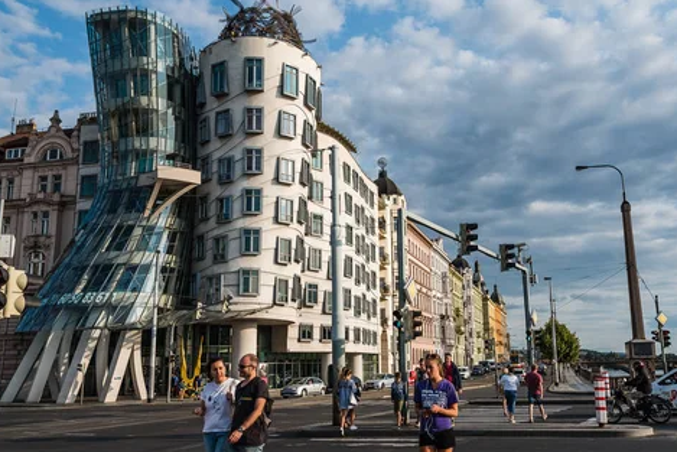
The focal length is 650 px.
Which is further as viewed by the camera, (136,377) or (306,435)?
(136,377)

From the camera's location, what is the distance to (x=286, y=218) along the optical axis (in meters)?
48.2

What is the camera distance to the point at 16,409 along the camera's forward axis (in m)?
36.4

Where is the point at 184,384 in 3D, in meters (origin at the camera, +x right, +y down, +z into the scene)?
(-10.50, 10.82, 44.26)

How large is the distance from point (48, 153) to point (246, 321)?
2815cm

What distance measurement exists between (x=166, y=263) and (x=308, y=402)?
55.1 ft

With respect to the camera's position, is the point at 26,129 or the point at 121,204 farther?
the point at 26,129

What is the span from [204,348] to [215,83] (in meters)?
20.3

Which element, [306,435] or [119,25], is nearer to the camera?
[306,435]

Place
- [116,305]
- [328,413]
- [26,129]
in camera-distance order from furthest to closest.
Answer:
[26,129], [116,305], [328,413]

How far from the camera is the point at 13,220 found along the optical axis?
5975cm

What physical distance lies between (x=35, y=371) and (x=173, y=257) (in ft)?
38.7

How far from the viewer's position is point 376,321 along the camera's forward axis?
6854 cm

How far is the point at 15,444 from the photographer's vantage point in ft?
57.7

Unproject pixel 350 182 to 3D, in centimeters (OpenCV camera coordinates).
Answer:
(110, -406, 6081)

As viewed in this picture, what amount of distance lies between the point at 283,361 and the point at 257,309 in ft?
26.3

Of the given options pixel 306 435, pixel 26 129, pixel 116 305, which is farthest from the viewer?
pixel 26 129

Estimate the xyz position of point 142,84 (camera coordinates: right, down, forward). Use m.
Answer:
(-14.71, -10.61, 49.49)

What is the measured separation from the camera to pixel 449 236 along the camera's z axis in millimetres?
19612

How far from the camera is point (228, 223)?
157ft

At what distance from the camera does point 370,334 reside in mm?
65117

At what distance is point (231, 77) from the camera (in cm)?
4977

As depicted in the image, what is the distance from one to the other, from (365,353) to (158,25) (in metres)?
34.8
